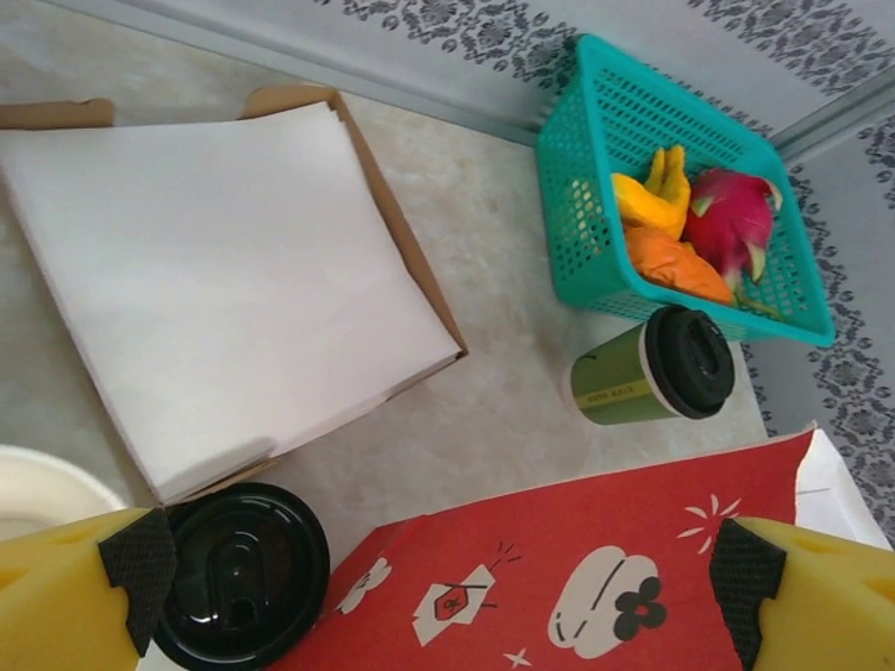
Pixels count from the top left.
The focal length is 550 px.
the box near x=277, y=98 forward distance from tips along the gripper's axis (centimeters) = 32.5
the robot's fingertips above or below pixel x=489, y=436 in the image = below
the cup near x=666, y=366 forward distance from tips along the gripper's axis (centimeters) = 27.5
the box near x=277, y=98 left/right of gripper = left
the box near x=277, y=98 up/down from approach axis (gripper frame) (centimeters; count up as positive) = +5.7
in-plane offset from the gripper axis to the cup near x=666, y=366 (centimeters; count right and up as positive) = +16.0, -11.7
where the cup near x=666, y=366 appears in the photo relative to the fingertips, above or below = above
